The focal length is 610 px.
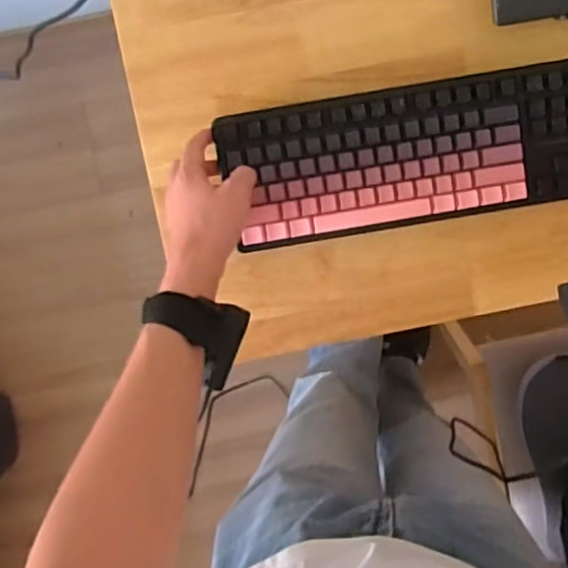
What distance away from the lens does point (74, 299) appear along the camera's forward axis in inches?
59.03

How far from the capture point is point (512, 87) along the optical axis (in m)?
0.531

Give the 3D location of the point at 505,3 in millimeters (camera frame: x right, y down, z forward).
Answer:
(262, -332, 656)

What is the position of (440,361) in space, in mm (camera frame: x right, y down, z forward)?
(417, 195, 1608)

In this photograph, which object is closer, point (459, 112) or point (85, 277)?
point (459, 112)

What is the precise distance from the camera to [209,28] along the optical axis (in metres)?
0.585

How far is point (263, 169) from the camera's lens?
1.880 ft

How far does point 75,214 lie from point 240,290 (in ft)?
3.088

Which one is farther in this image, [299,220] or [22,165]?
[22,165]

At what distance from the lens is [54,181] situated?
140.0 centimetres

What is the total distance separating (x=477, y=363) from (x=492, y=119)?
52.3 centimetres

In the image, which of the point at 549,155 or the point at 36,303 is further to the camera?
the point at 36,303

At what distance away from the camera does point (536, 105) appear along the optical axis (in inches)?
20.98

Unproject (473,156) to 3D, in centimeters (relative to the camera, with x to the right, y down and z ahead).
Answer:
(18.3, -12.4, 55.4)

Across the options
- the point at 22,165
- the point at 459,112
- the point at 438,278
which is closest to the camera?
the point at 459,112

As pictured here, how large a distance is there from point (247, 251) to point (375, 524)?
0.917 ft

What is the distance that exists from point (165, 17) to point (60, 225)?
958 mm

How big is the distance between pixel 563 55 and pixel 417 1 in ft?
0.508

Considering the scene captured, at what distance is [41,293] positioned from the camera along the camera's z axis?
1503mm

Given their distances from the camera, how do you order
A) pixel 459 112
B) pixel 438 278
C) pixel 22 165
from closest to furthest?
pixel 459 112 < pixel 438 278 < pixel 22 165

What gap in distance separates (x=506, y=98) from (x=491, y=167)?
0.067 m

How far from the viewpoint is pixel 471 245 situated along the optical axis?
597 mm

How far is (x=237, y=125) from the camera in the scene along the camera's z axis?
56.2cm
